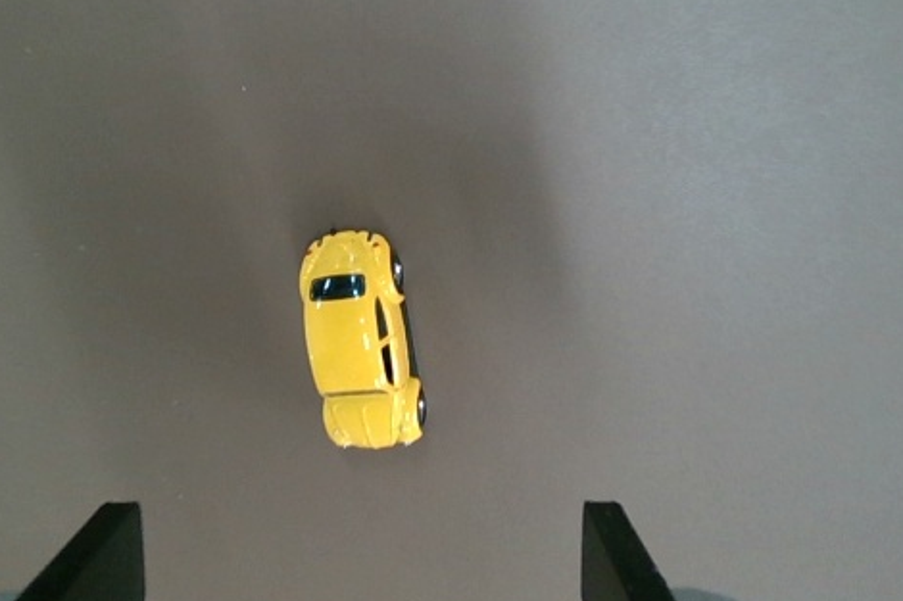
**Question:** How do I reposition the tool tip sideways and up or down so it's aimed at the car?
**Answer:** 12 millimetres left, then 1 millimetre up

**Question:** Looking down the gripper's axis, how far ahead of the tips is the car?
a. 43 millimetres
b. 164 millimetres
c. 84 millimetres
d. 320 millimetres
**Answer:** b

